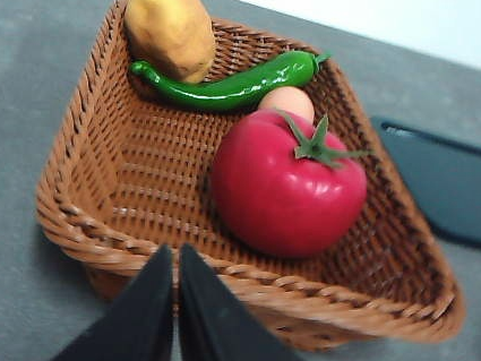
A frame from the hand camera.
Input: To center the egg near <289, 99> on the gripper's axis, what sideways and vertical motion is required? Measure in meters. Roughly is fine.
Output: right: 0.08, down: 0.04
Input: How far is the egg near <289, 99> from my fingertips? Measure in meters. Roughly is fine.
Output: 0.28
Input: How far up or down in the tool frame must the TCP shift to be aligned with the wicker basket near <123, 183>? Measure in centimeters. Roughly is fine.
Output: down: 7
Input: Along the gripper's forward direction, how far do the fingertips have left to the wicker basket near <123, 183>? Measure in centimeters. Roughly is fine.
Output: 18
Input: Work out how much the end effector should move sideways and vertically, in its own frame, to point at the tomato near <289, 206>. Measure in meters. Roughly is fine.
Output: right: 0.06, down: 0.05
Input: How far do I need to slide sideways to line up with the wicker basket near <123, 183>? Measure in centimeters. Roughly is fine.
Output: left: 3
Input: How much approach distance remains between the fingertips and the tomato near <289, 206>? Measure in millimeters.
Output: 125
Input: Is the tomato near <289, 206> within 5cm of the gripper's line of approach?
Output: No.
